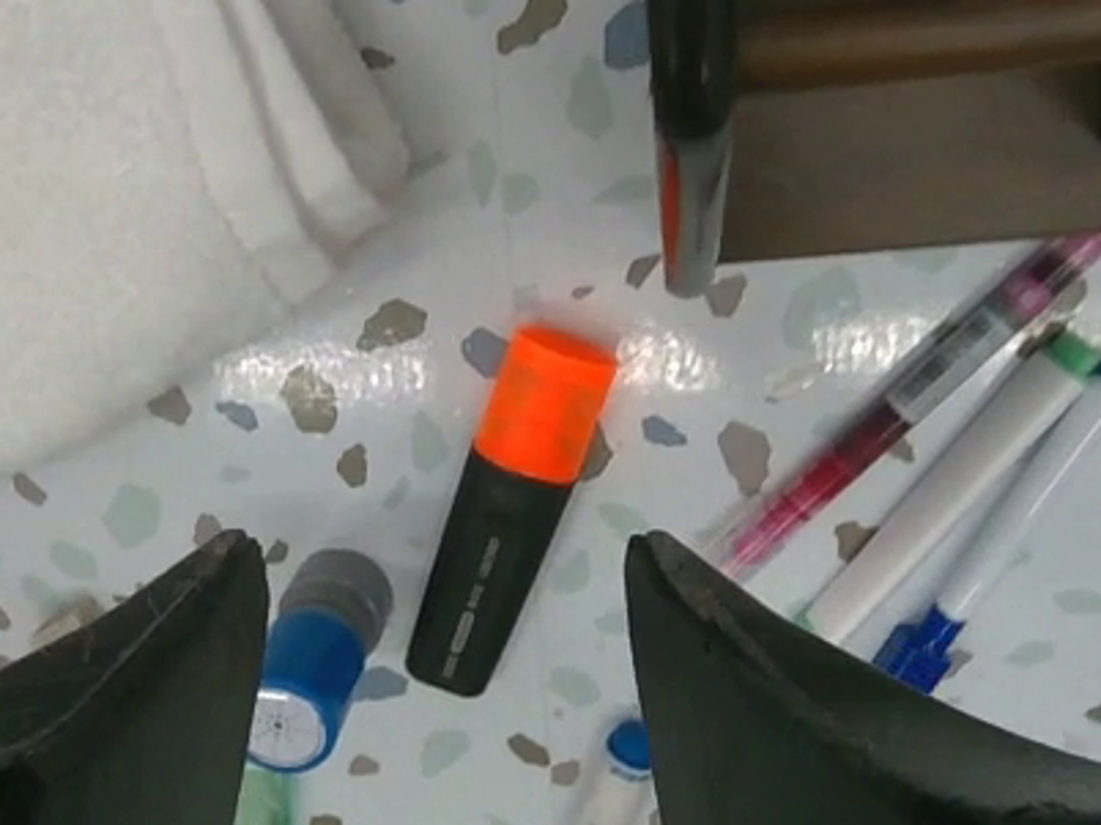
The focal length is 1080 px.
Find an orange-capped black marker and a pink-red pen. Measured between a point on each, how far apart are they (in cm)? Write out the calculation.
Orange-capped black marker: at (535, 431), depth ≈ 25.6 cm
Pink-red pen: at (981, 330), depth ≈ 24.1 cm
Difference in the image plane ≈ 10.2 cm
Depth difference = 25.6 − 24.1 = 1.5 cm
Straight-line distance = √(difference in the image plane² + depth difference²) = √(10.2² + 1.5²) = 10.3 cm
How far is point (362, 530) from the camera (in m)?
0.29
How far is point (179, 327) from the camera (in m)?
0.24
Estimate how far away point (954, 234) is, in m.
0.20
